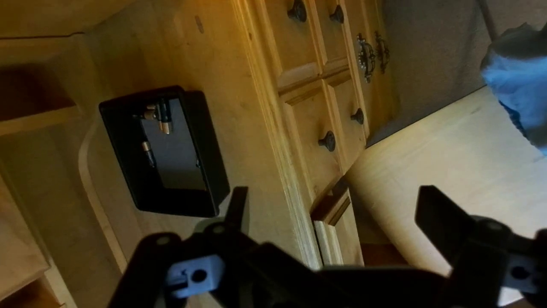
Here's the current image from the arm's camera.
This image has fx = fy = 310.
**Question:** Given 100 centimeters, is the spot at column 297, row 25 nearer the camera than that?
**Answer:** yes

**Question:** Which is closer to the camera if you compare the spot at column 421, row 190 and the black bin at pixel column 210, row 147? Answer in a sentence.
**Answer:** In the depth comparison of the spot at column 421, row 190 and the black bin at pixel column 210, row 147, the closer one is the spot at column 421, row 190.

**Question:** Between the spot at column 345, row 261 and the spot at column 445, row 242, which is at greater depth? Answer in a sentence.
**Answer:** As for the spot at column 345, row 261 and the spot at column 445, row 242, the farther away is the spot at column 345, row 261.

